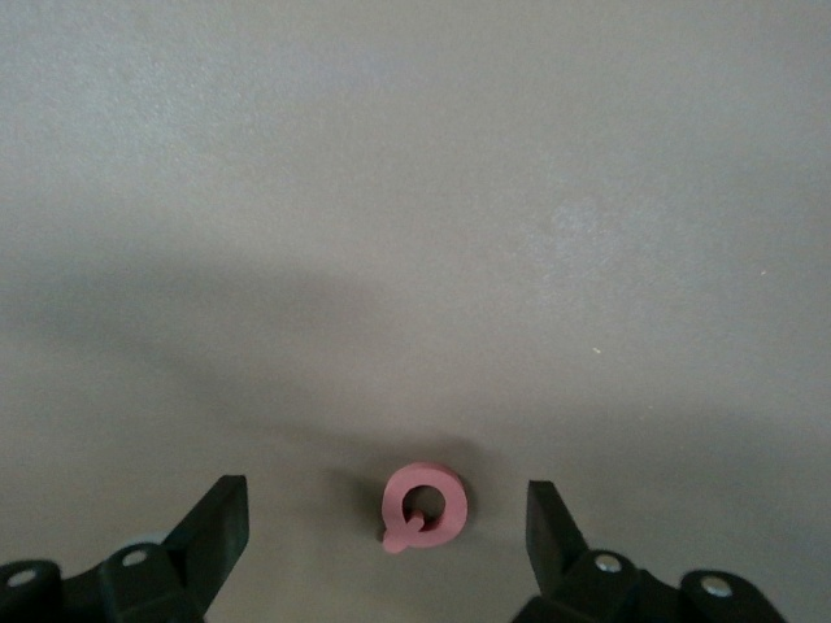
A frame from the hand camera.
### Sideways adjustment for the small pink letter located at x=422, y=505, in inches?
From here, 0.5 in to the right.

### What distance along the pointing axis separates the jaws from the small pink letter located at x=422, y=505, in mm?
Estimated 31 mm.

